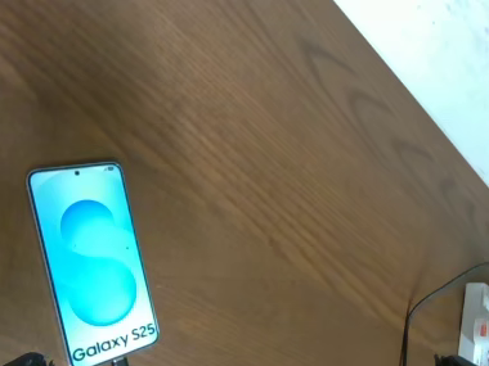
- Is the phone more than 28 millimeters wide, edge to edge?
[1] No
[2] Yes
- [2] Yes
- Quick one: depth of the phone?
[1] 1384 millimeters
[2] 654 millimeters
[3] 146 millimeters
[4] 309 millimeters
- [4] 309 millimeters
- How far does the phone extend at its longest?
[1] 315 millimeters
[2] 145 millimeters
- [2] 145 millimeters
